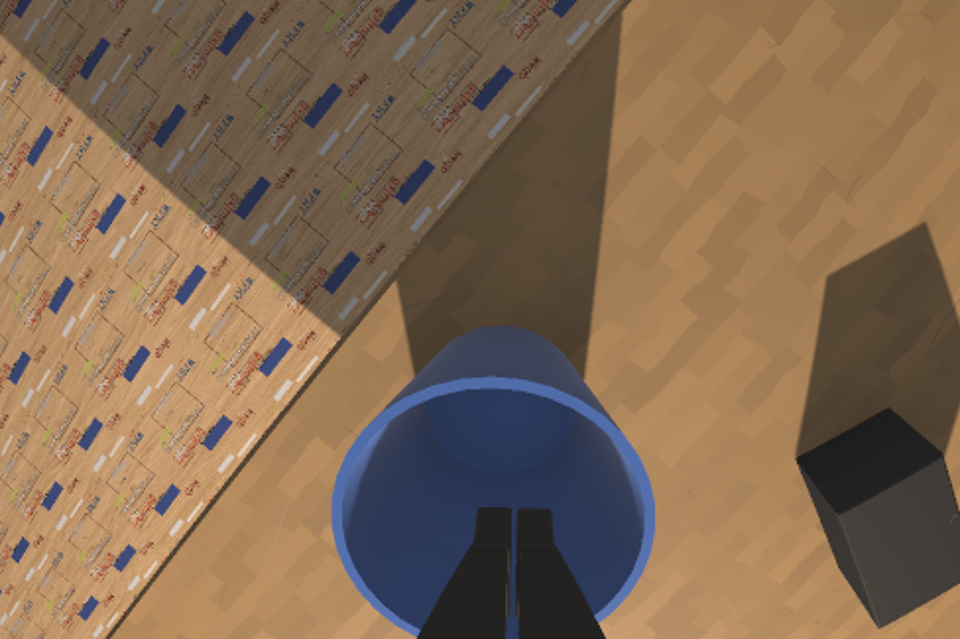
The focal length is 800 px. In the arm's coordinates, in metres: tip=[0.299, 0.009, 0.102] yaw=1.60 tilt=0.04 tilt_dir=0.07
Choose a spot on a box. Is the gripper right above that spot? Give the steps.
Box: at (888, 516)
Spot straight below the gripper: (516, 366)
Offset right in the image ≈ 0.135 m
Offset up in the image ≈ -0.042 m
Image right, in the arm's axes = (cos(yaw), sin(yaw)) = (cos(1.60), sin(1.60)) = (-0.029, 1.000)
Image up, in the arm's axes = (-sin(yaw), cos(yaw)) = (-1.000, -0.029)
Move = offset right × image right + offset up × image up = 0.135 × (-0.029, 1.000) + (-0.042) × (-1.000, -0.029) = (0.038, 0.136) m
Goal = tip + move = (0.299, 0.009) + (0.038, 0.136) = (0.337, 0.145) m
Distance to move = √(0.038² + 0.136²) = 0.141 m
Lined up (within 0.02 m)? 0.141 ≥ 0.02, so no
